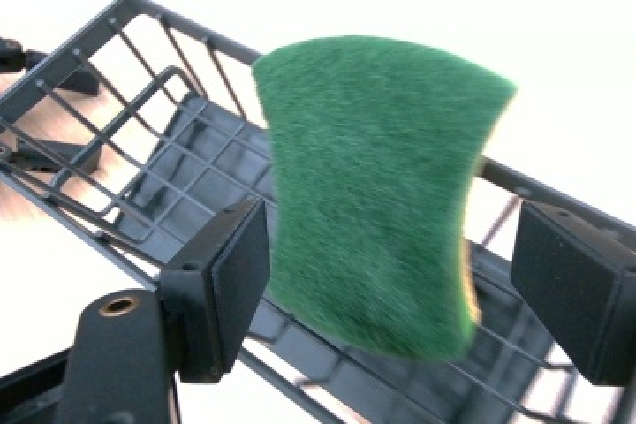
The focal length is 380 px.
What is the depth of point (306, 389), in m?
0.192
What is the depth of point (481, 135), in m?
0.097
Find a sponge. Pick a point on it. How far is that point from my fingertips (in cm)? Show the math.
Where the fingertips would meet: at (389, 241), depth ≈ 11.2 cm
Sponge: at (375, 212), depth ≈ 11.3 cm
Forward = object depth - fingertip depth = 11.3 - 11.2 = 0.1 cm
Right of the fingertips ≈ -0.4 cm
Down from the fingertips ≈ -0.8 cm
Total distance = √(forward² + right² + down²) = √(0.1² + (-0.4)² + (-0.8)²) = 0.9 cm
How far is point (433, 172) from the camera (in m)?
0.103
